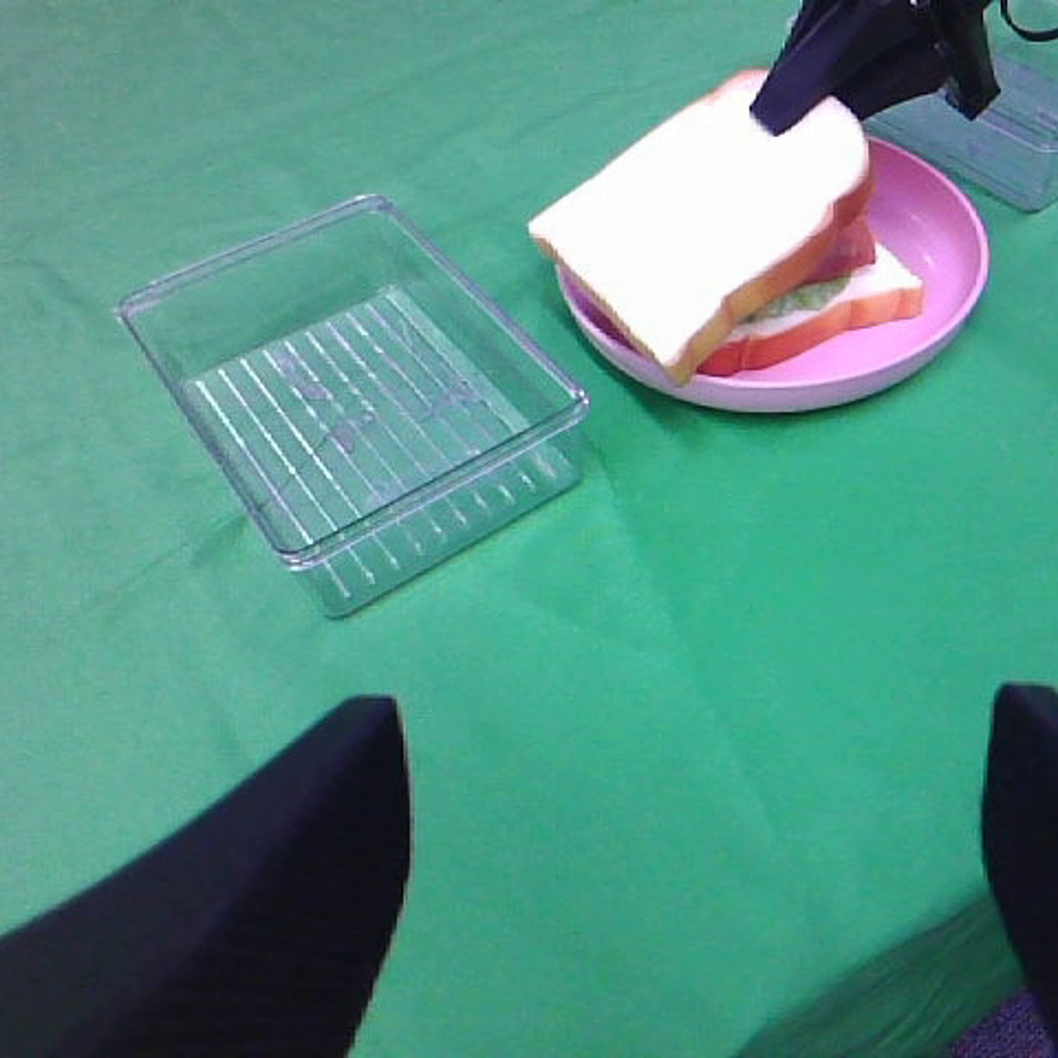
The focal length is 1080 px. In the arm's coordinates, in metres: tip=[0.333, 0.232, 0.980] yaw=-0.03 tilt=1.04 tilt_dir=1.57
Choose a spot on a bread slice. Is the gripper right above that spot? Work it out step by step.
Bread slice: pixel (713, 214)
Where the gripper would land: below the picture
Error right in the picture ≈ 0.004 m
Error up in the picture ≈ 0.335 m
Picture right, in the arm's axes = (cos(yaw), sin(yaw)) = (cos(-0.03), sin(-0.03)) = (1.000, -0.030)
Picture up, in the arm's axes = (-sin(yaw), cos(yaw)) = (0.030, 1.000)
Move = error right × picture right + error up × picture up = 0.004 × (1.000, -0.030) + 0.335 × (0.030, 1.000) = (0.014, 0.335) m
New position = tip + move = (0.333, 0.232) + (0.014, 0.335) = (0.347, 0.567) m
Distance to move = √(0.014² + 0.335²) = 0.335 m
Lined up (within 0.02 m)? 0.335 ≥ 0.02, so no
